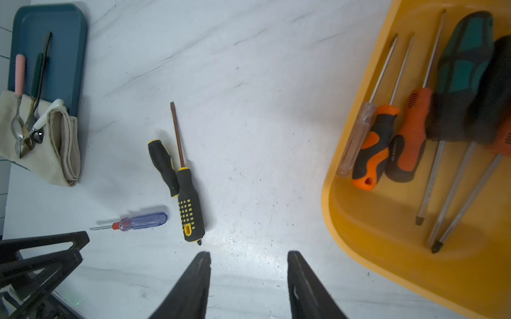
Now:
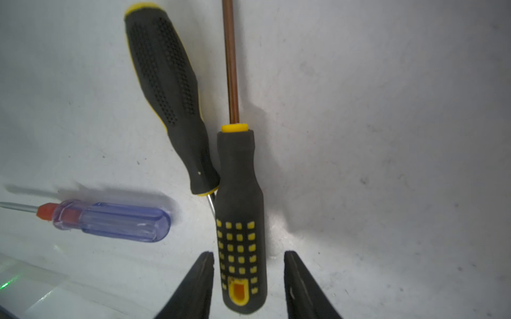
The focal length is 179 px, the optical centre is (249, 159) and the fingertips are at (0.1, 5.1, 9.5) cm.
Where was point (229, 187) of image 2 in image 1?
[181, 189]
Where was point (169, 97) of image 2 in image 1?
[161, 163]
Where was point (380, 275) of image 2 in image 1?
[249, 218]
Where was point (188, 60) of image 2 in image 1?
[166, 151]
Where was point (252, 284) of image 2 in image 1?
[192, 225]
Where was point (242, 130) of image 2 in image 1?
[185, 169]
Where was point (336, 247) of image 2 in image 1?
[230, 210]
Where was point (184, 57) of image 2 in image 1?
[164, 150]
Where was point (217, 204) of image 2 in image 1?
[178, 197]
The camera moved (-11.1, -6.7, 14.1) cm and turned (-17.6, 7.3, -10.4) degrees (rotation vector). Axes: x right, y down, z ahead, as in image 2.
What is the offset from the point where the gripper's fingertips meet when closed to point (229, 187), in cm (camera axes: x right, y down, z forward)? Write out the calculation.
In image 1: (181, 189)
Lens distortion: small
Without the rotation = (181, 189) rotated by (17.6, -7.3, 10.4) degrees = (153, 118)
Parallax in x = 153 − 229 = -76 px
Pixels from centre = 153 − 249 = -96 px
Depth = (focal length × move right − pixels from centre × move ahead) / parallax = (179 × (-11.1) − (-96) × 14.1) / (-76) = (-1986.9 − (-1353.6)) / (-76) = -633.3 / (-76) = 8.3 cm
Right of the camera = (x − centre x) × depth / focal length = (229 − 249) × 8.3 / 179 = -0.9 cm
Down from the camera = (y − centre y) × depth / focal length = (187 − 159) × 8.3 / 179 = 1.3 cm
From the fingertips = (right, down, depth) − fingertips = (-0.9, 1.3, 8.3) − (0.1, 5.1, 9.5) = (-1.0, -3.8, -1.2) cm
Would closing now pinch that exact spot? no
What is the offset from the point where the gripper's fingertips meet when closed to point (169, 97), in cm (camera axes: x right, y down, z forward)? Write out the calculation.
In image 1: (161, 163)
Lens distortion: small
Without the rotation = (161, 163) rotated by (17.6, -7.3, 10.4) degrees = (130, 84)
Parallax in x = 130 − 169 = -39 px
Pixels from centre = 130 − 249 = -119 px
Depth = (focal length × move right − pixels from centre × move ahead) / parallax = (179 × (-11.1) − (-119) × 14.1) / (-39) = (-1986.9 − (-1677.9)) / (-39) = -309 / (-39) = 7.9 cm
Right of the camera ≈ -3.5 cm
Down from the camera ≈ -2.6 cm
From the fingertips = (right, down, depth) − fingertips = (-3.5, -2.6, 7.9) − (0.1, 5.1, 9.5) = (-3.6, -7.7, -1.6) cm
Would closing now pinch that exact spot? no
